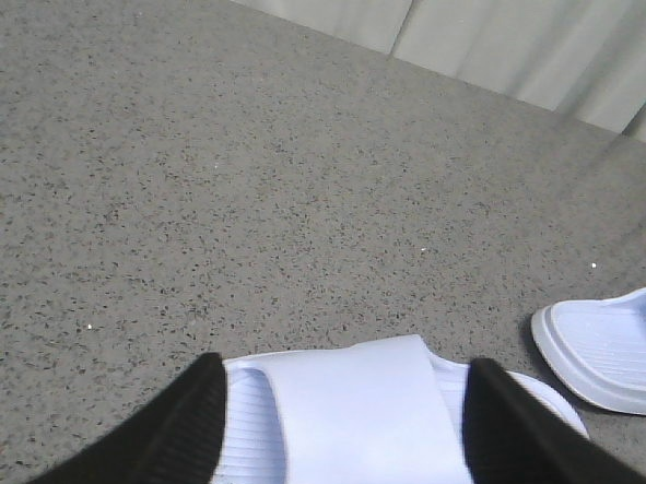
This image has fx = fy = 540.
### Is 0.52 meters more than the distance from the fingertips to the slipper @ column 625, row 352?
yep

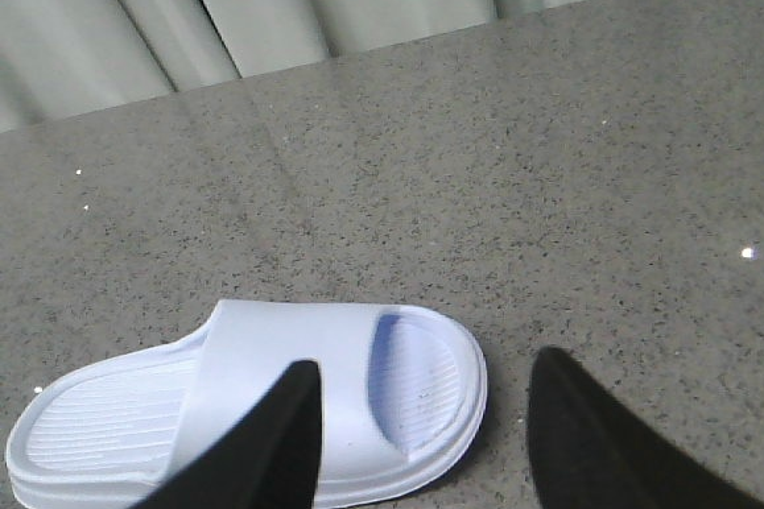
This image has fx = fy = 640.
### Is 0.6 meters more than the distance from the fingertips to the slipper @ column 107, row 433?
yep

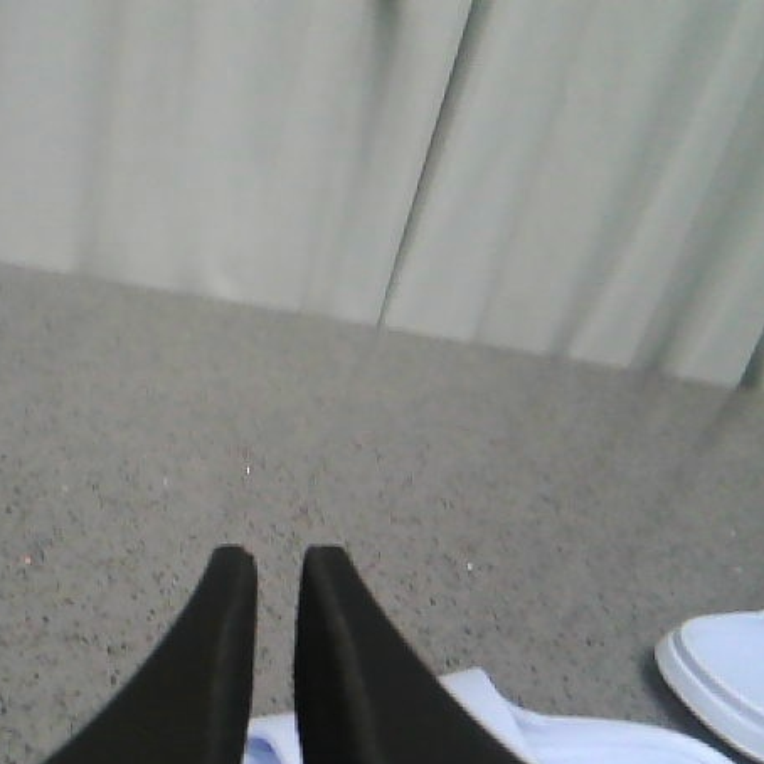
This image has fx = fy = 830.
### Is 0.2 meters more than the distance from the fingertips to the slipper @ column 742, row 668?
nope

